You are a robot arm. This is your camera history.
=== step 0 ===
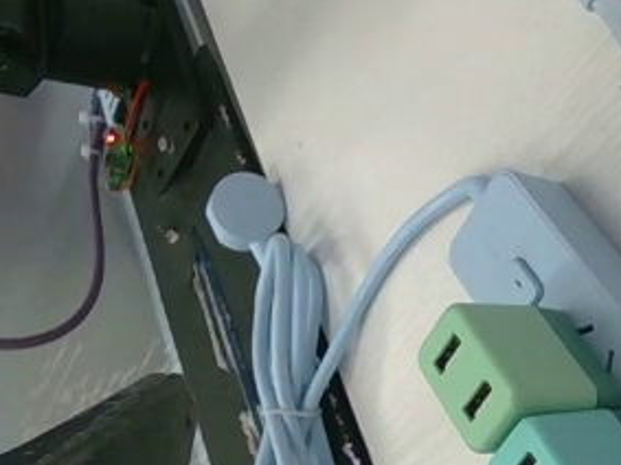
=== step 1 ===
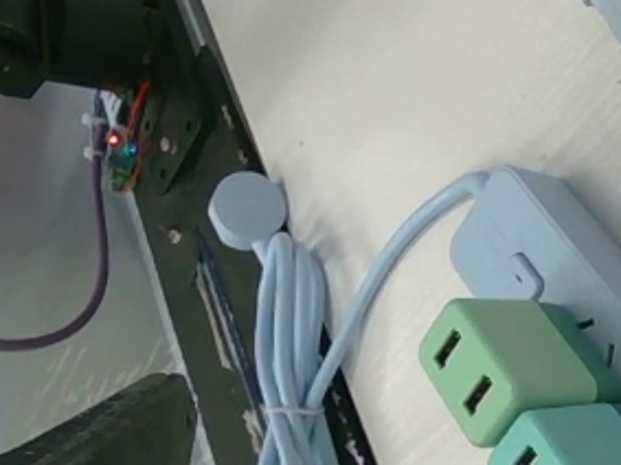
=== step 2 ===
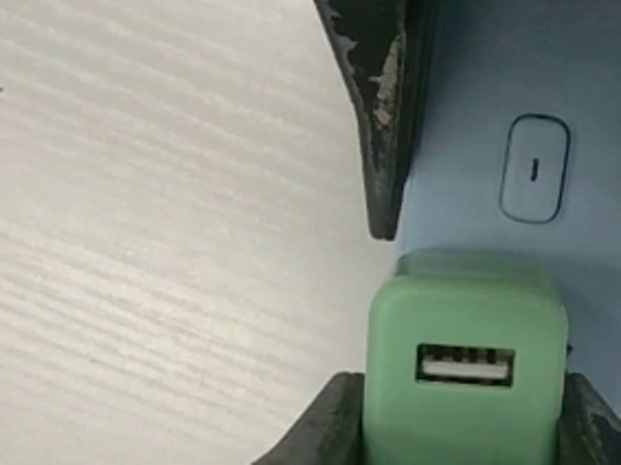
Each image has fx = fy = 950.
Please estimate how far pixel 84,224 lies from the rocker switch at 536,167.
Straight line: 113 mm.

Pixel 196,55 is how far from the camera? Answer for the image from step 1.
The camera is 572 mm from pixel 196,55.

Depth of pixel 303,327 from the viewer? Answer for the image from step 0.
428 mm.

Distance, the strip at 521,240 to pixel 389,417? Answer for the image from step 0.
Best guess: 128 mm.

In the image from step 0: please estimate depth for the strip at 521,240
The camera is 306 mm from the strip at 521,240.

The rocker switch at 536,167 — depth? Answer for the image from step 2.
156 mm.

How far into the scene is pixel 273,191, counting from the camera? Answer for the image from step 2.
About 222 mm from the camera.

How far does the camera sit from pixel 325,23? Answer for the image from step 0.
466 mm.

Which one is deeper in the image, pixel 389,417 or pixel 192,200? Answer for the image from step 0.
Pixel 192,200 is further away.

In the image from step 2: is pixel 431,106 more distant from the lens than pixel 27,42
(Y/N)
N

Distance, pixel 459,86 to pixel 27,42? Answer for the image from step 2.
~112 mm

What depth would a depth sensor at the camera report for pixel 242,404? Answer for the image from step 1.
Pixel 242,404 sits about 502 mm away.

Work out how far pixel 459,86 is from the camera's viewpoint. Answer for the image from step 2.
About 159 mm.

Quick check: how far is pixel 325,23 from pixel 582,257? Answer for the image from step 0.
Best guess: 223 mm.

